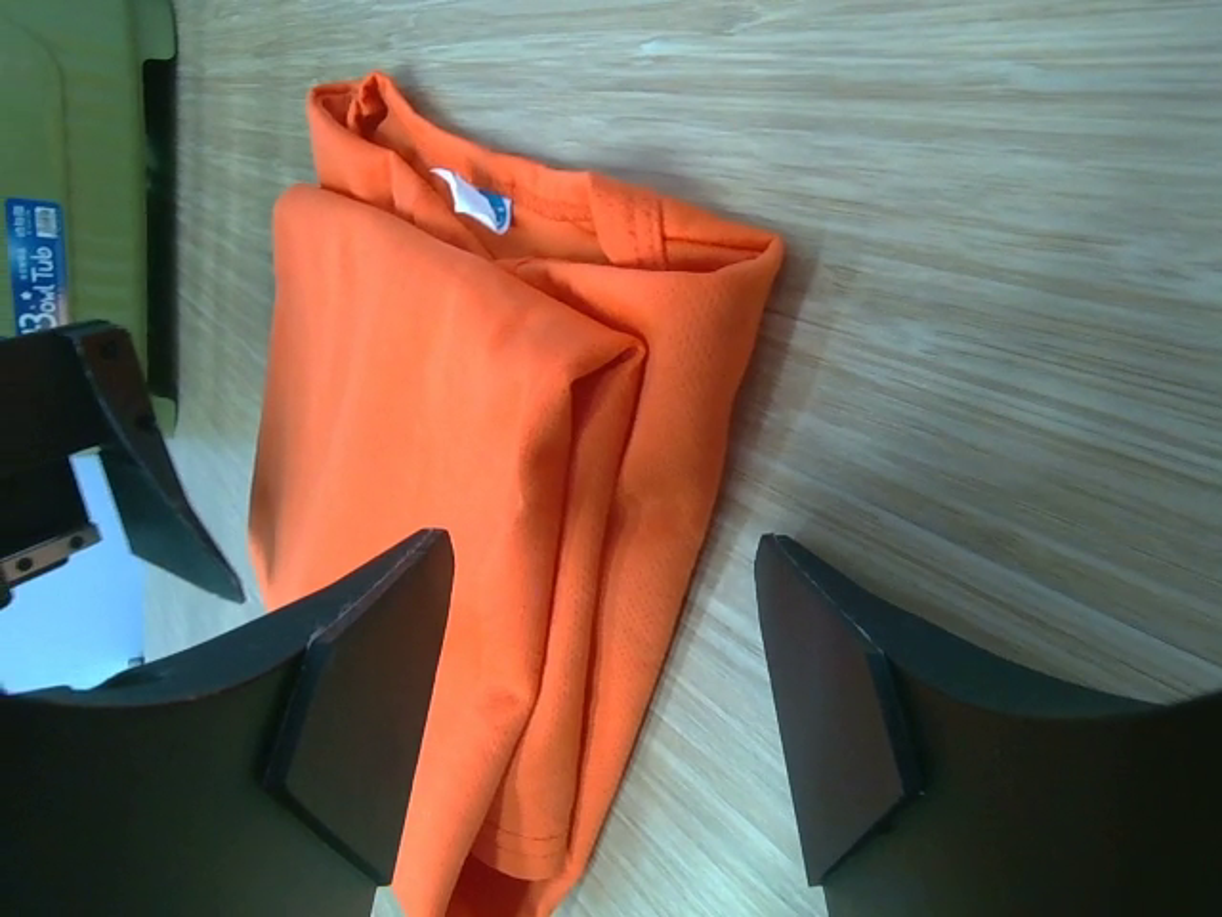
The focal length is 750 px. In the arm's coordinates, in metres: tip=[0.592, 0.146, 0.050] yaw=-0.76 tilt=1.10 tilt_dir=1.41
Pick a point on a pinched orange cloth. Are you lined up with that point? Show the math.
Pinched orange cloth: at (520, 390)
Where the gripper would land if lowered straight down: (658, 539)
Error right in the image ~ -0.018 m
Error up in the image ~ 0.031 m
Image right, in the arm's axes = (cos(yaw), sin(yaw)) = (cos(-0.76), sin(-0.76)) = (0.725, -0.689)
Image up, in the arm's axes = (-sin(yaw), cos(yaw)) = (0.689, 0.725)
Move = error right * image right + error up * image up = -0.018 * (0.725, -0.689) + 0.031 * (0.689, 0.725) = (0.008, 0.035) m
Target = tip + move = (0.592, 0.146) + (0.008, 0.035) = (0.600, 0.181) m
Length of the move = sqrt(0.008**2 + 0.035**2) = 0.036 m
Lined up (within 0.02 m)? 0.036 >= 0.02, so no
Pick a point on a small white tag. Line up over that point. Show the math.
Small white tag: at (489, 209)
Where the gripper would land if lowered straight down: (658, 539)
Error right in the image ~ -0.065 m
Error up in the image ~ 0.083 m
Image right, in the arm's axes = (cos(yaw), sin(yaw)) = (cos(-0.76), sin(-0.76)) = (0.725, -0.689)
Image up, in the arm's axes = (-sin(yaw), cos(yaw)) = (0.689, 0.725)
Move = error right * image right + error up * image up = -0.065 * (0.725, -0.689) + 0.083 * (0.689, 0.725) = (0.010, 0.105) m
Target = tip + move = (0.592, 0.146) + (0.010, 0.105) = (0.602, 0.251) m
Length of the move = sqrt(0.010**2 + 0.105**2) = 0.105 m
Lined up before the move (within 0.02 m)? 0.105 >= 0.02, so no
